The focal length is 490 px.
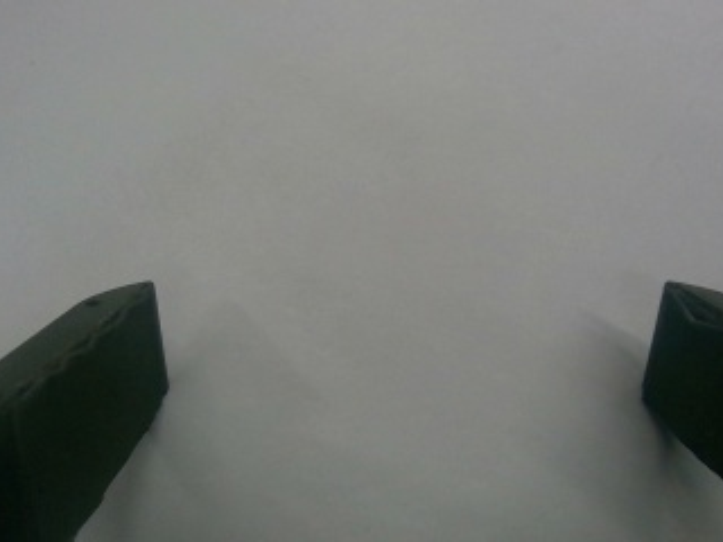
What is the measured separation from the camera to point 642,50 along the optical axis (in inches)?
5.45

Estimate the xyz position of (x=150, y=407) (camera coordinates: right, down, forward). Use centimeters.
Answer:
(-3.8, 2.5, 8.8)

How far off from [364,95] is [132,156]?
0.061 meters

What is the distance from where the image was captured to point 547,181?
118mm

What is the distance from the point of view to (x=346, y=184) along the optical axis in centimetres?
11.7

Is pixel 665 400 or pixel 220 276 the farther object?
pixel 220 276

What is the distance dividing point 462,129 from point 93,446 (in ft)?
0.342

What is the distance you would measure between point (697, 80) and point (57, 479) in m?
0.167

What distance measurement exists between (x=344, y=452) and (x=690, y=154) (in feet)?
0.361

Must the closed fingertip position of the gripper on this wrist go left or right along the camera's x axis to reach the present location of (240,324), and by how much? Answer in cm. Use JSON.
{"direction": "left", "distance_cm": 3.3}

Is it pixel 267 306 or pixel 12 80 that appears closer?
pixel 267 306

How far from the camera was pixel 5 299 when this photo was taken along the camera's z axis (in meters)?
0.103

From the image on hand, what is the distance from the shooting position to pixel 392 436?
9.1cm

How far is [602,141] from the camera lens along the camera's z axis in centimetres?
12.4

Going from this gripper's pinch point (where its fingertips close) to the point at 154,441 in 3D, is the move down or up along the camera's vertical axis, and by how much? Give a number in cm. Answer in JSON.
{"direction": "down", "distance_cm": 2.3}

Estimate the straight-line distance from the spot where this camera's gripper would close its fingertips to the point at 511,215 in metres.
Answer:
0.034

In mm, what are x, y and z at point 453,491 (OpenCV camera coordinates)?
(16, 39, 87)

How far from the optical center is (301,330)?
101 mm

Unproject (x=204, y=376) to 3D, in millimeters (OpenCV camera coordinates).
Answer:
(-31, 21, 96)

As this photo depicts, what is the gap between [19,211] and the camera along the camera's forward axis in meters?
0.113

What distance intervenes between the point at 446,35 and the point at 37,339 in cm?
12.8

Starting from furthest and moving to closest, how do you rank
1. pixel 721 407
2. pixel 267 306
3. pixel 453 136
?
pixel 453 136, pixel 267 306, pixel 721 407

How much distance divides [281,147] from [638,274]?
0.287 feet

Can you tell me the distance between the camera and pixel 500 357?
98 mm

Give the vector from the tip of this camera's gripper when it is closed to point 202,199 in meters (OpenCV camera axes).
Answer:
(-0.046, -0.025, 0.003)

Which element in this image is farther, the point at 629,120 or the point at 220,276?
the point at 629,120

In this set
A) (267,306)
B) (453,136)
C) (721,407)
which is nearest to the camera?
(721,407)
